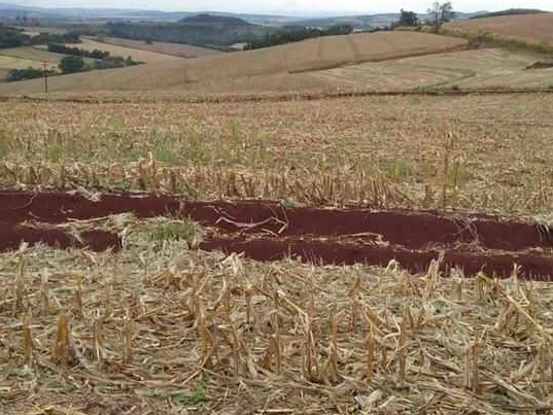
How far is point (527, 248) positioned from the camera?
851 cm

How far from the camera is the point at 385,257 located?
7811 mm

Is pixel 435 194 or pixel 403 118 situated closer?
pixel 435 194

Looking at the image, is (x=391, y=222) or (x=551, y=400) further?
(x=391, y=222)

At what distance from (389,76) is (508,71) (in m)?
9.01

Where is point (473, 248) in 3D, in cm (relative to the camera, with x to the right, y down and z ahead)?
(246, 52, 843)

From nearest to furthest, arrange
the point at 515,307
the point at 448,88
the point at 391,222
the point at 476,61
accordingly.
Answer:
the point at 515,307 → the point at 391,222 → the point at 448,88 → the point at 476,61

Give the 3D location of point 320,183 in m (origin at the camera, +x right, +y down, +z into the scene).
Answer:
(0.69, -0.37, 10.54)

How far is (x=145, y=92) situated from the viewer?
4330 cm

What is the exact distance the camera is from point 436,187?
1217 cm

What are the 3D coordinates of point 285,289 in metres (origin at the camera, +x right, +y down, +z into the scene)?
(0.09, 0.76, 6.30)

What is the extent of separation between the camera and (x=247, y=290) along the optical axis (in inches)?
229

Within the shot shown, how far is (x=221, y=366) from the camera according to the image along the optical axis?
5108 mm

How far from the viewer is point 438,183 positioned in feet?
42.4

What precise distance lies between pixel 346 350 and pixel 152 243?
349cm

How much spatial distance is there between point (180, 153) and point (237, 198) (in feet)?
18.1

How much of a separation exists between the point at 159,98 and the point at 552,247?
1193 inches

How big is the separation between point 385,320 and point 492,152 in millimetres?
13815

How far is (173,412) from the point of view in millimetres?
4631

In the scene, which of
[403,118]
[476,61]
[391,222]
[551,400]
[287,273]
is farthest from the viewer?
[476,61]

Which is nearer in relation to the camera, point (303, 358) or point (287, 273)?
point (303, 358)

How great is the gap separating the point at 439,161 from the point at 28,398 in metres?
13.0

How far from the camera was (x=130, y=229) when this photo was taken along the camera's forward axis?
28.0ft
